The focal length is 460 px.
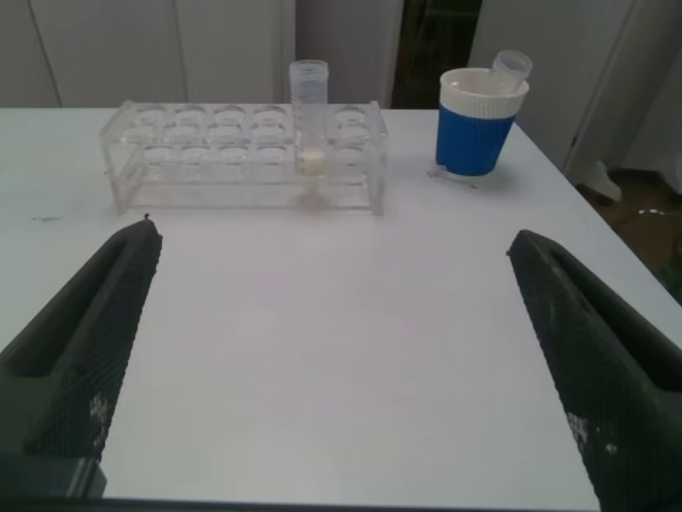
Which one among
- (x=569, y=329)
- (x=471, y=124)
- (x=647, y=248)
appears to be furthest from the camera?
(x=647, y=248)

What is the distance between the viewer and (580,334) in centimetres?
9.8

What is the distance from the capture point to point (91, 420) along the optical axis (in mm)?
80

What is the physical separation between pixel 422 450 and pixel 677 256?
110.7 cm

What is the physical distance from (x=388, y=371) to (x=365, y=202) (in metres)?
0.185

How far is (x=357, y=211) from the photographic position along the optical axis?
421mm

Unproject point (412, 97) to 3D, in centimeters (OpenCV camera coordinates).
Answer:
(37.9, -84.9, 252.8)

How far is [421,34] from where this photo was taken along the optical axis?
8.799 ft

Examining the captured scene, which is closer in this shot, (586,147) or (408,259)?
(408,259)

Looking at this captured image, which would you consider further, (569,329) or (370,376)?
(370,376)

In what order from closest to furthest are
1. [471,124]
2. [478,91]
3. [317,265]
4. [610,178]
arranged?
[317,265]
[471,124]
[478,91]
[610,178]

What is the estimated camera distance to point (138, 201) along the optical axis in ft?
1.345

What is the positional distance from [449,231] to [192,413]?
0.258 meters

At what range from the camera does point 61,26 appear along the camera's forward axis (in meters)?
1.202

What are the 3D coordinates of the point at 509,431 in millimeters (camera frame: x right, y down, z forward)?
(92, 97, 262)

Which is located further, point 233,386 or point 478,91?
point 478,91

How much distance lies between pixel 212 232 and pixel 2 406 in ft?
1.071

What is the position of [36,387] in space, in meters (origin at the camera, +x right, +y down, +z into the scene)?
(-0.049, 0.021, 0.069)

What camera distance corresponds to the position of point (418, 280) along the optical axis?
354 mm

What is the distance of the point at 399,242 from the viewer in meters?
0.390

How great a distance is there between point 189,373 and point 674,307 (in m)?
0.338

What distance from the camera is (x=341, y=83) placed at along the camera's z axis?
49.28 inches

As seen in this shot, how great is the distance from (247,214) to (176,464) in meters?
0.228
